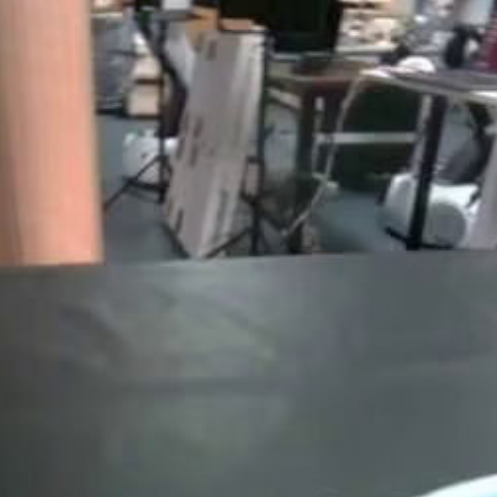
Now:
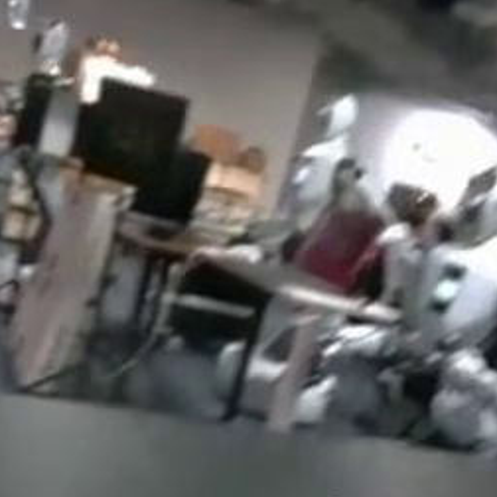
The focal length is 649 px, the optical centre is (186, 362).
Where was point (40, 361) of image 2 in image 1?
[208, 231]
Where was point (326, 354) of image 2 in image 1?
out of view
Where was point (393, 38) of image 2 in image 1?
out of view
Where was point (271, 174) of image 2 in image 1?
out of view
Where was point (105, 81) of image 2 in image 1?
out of view
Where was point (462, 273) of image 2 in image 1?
out of view
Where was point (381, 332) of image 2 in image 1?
out of view
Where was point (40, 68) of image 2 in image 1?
out of view
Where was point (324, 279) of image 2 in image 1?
out of view
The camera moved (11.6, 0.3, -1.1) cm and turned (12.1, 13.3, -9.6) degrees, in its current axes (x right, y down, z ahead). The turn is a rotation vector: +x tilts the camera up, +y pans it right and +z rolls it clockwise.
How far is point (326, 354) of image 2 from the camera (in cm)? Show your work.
Same point in image 1: out of view, so can't triangulate
Depth by eye ~ 214.4 cm
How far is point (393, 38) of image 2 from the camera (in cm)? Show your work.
Same point in image 1: out of view, so can't triangulate
Depth by eye ~ 617.1 cm
